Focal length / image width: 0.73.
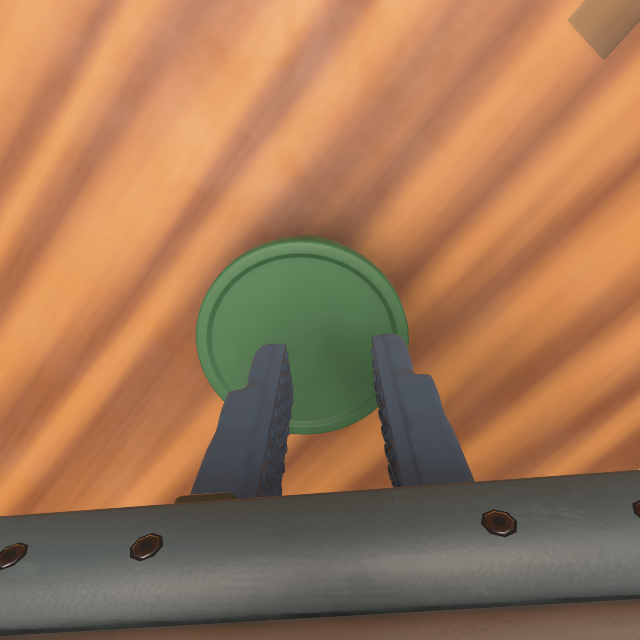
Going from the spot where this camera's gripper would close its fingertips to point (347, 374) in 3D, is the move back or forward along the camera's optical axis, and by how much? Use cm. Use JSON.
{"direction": "forward", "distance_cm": 5.2}

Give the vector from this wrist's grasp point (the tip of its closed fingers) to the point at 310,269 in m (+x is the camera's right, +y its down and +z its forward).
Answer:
(-0.008, -0.036, 0.033)

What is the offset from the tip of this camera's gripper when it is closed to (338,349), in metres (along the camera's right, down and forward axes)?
(0.004, -0.002, 0.047)

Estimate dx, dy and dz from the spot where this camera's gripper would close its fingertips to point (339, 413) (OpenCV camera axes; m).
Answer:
(0.005, 0.029, 0.060)

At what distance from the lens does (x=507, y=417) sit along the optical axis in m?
0.290

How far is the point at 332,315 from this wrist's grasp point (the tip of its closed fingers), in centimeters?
4.4

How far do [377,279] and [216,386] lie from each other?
88mm

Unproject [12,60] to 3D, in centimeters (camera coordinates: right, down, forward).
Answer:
(-14.4, -12.1, 22.1)

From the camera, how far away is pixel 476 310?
10.39 inches

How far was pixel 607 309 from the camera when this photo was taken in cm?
26.2

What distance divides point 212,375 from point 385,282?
0.088 meters

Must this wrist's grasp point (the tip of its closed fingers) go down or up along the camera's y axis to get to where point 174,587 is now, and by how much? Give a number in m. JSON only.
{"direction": "down", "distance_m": 0.020}

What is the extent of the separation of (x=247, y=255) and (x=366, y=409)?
89 mm

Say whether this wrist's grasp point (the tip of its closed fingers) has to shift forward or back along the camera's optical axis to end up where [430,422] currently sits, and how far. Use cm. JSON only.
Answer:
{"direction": "back", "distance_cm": 5.4}

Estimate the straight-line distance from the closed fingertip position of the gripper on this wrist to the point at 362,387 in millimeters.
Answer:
59

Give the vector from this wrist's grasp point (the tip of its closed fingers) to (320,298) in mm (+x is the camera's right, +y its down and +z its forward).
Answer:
(-4, -25, 38)

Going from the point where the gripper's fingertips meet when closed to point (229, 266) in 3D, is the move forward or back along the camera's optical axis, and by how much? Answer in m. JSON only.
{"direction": "forward", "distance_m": 0.032}

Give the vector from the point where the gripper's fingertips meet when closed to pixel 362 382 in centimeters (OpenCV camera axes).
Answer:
(1.6, 1.3, 5.3)

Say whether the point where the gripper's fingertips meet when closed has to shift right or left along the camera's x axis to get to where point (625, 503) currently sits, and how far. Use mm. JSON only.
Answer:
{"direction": "right", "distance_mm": 39}

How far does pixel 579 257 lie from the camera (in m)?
0.251
